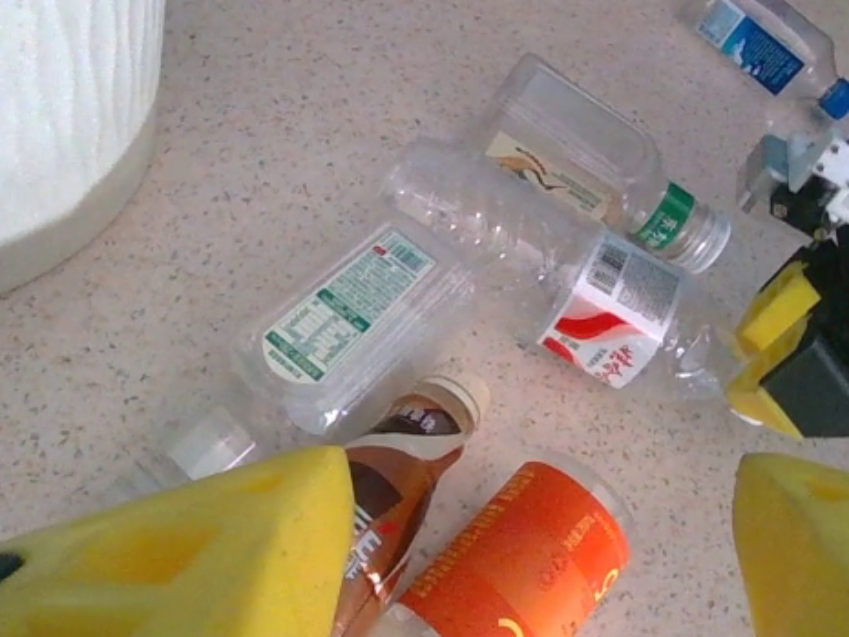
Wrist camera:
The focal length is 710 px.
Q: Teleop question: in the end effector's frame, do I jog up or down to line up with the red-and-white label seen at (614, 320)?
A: down
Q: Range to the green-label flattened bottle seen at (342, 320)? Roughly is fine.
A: approx. 28 cm
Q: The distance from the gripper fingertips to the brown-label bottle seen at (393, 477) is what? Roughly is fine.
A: approx. 19 cm
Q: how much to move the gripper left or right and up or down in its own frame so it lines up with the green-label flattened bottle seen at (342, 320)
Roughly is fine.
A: left: 8 cm, then down: 9 cm
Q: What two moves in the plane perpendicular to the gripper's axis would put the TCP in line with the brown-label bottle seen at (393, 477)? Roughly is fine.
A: left: 6 cm, then down: 13 cm
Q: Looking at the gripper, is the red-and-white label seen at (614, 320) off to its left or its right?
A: right
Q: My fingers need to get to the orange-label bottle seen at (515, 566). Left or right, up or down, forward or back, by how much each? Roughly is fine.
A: left: 1 cm, then down: 15 cm, then forward: 10 cm
